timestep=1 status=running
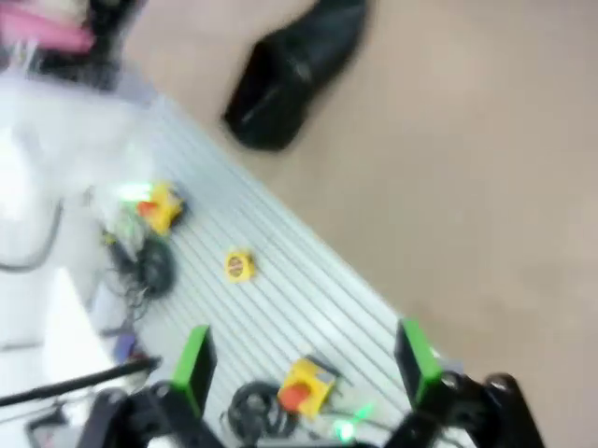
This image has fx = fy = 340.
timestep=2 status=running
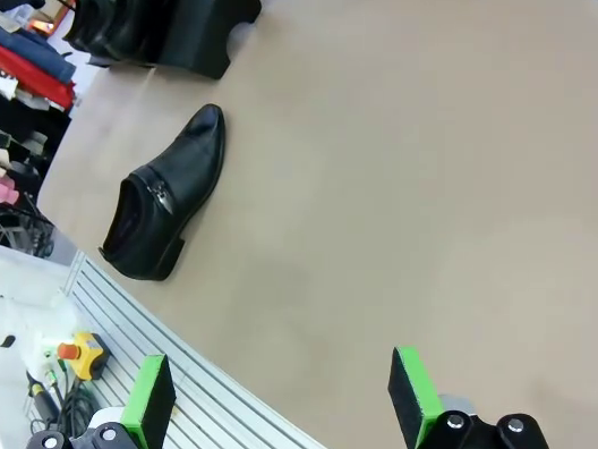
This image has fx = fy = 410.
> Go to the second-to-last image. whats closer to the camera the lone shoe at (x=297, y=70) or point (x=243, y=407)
the lone shoe at (x=297, y=70)
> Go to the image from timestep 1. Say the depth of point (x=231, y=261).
0.661 meters
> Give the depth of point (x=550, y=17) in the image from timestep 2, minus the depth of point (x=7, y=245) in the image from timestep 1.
-0.871 meters
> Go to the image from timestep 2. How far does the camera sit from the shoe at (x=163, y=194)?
0.520 meters
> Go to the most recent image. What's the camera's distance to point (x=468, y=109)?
0.412 meters
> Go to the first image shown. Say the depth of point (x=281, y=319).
0.625 meters
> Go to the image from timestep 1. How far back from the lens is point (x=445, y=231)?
0.355 meters
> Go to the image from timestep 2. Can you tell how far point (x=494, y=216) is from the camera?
0.367 meters
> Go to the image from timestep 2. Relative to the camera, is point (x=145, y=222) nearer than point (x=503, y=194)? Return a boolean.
false
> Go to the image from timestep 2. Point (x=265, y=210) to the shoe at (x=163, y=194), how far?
0.138 meters
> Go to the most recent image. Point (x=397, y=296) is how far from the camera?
0.394 meters
